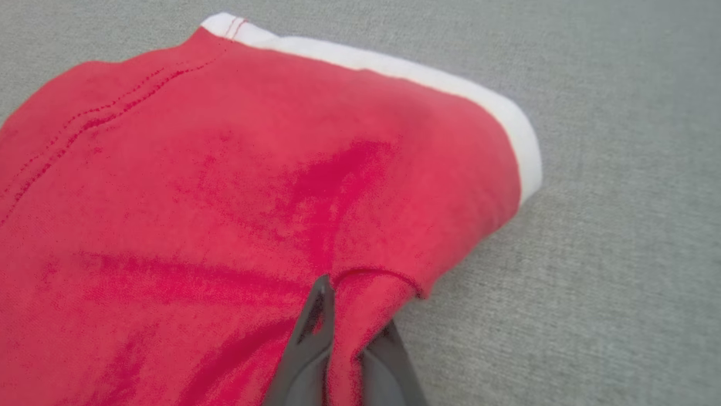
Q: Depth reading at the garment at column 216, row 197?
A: 12.9 cm
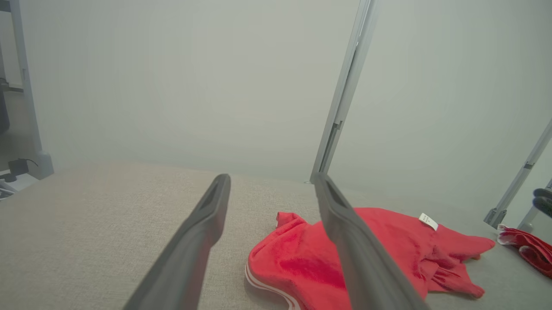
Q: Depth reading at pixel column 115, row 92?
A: 61.9 cm
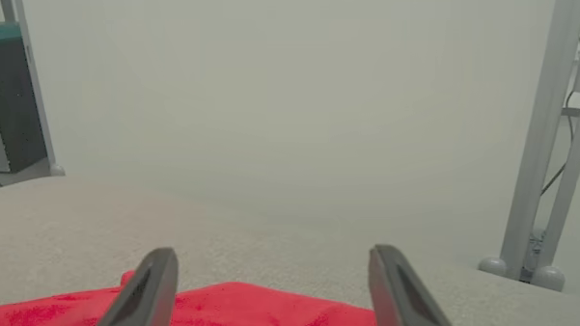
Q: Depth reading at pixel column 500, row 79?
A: 63.0 cm
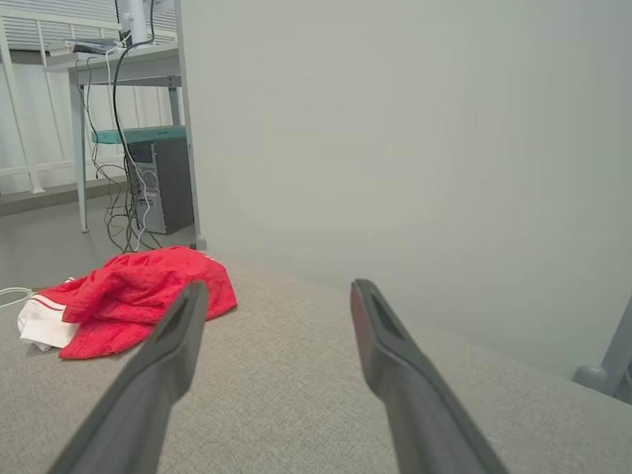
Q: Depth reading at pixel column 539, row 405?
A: 29.8 cm
